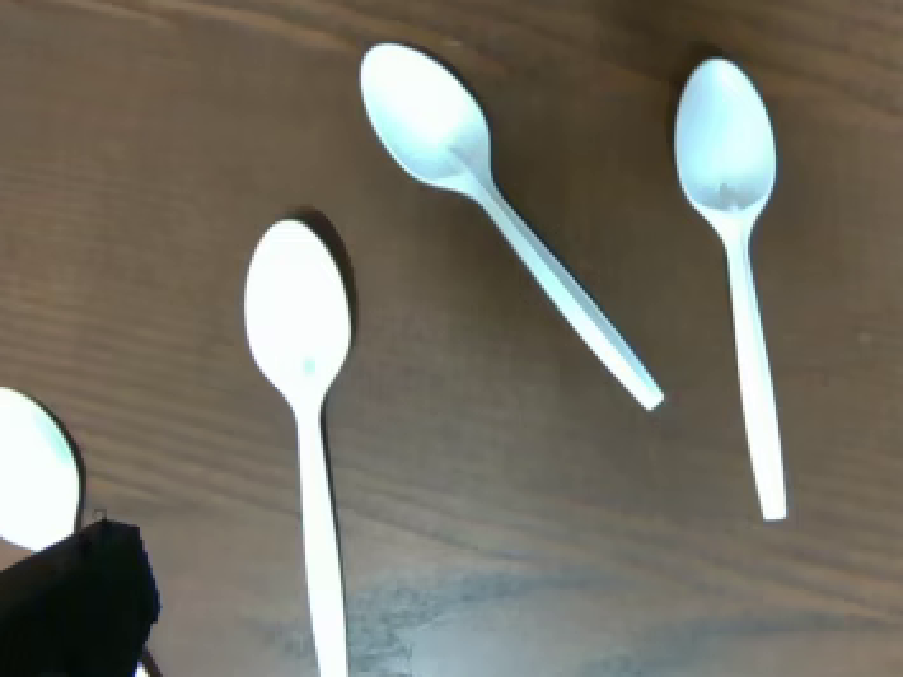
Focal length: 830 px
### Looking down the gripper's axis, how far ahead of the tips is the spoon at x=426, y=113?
23.7 cm

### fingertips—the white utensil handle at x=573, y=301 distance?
21.4 cm

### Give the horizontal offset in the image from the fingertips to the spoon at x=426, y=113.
left: 3.7 cm

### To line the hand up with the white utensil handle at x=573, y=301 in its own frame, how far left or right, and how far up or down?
right: 1.8 cm and down: 7.1 cm

